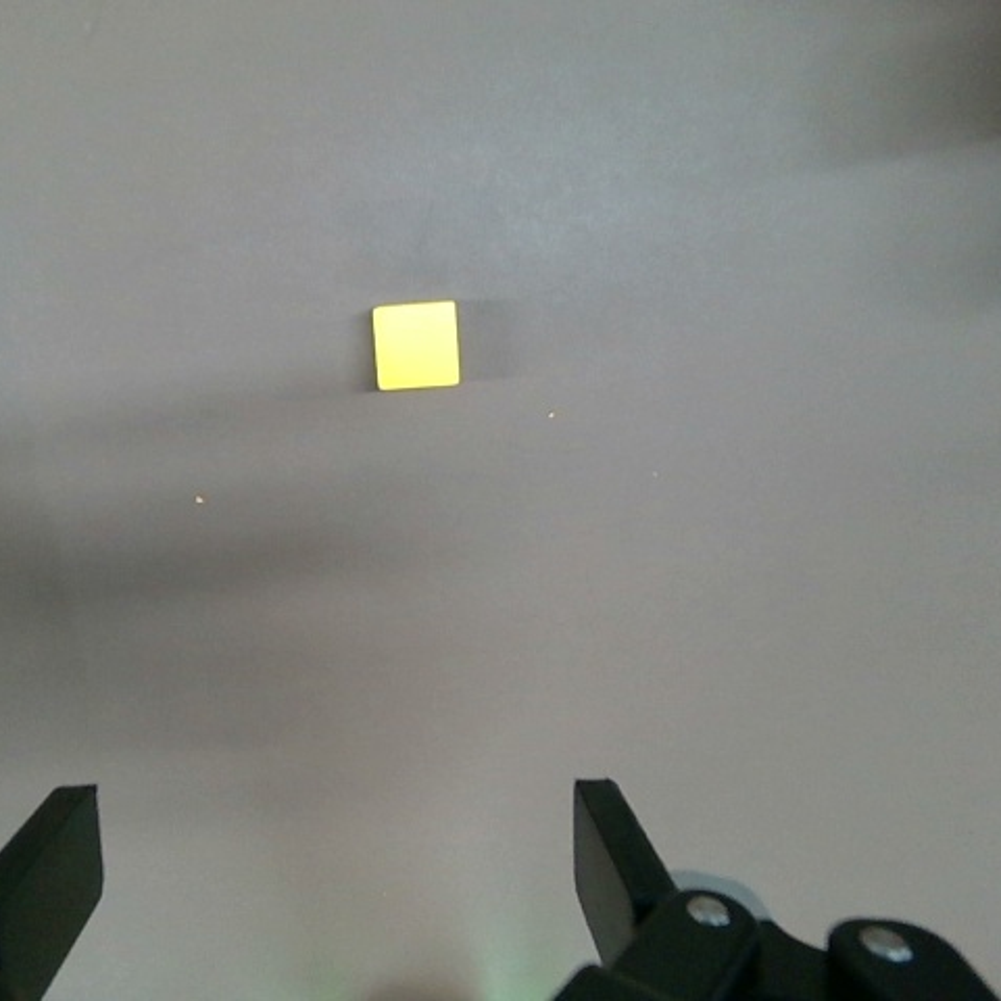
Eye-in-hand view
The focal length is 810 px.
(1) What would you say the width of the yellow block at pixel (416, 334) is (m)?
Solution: 0.049
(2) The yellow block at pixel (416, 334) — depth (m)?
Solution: 0.491
